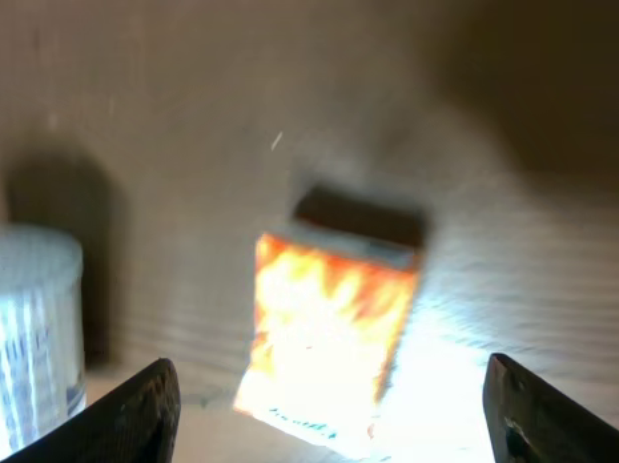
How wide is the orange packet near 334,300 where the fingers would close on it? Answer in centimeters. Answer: 4.5 cm
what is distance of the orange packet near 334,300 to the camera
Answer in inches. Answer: 5.3 in
